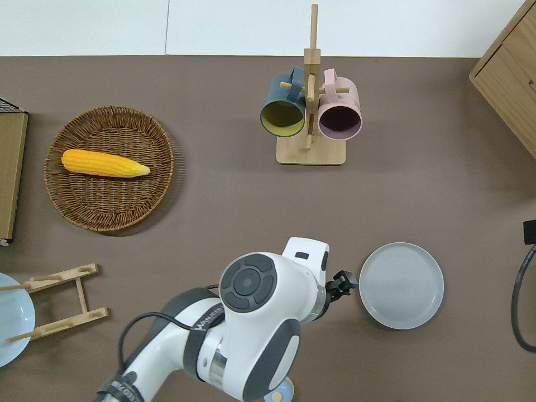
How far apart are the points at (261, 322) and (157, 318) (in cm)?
14.0
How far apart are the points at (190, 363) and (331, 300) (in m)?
0.278
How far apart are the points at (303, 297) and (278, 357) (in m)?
0.084
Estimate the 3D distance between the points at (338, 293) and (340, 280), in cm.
4.6
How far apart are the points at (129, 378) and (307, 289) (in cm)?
22.6
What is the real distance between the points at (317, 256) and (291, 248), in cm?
4.3
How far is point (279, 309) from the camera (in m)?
0.444
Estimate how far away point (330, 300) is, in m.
0.671
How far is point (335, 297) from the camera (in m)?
0.675
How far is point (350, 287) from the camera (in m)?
0.691
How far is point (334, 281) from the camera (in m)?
0.654
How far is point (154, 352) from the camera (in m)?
0.454
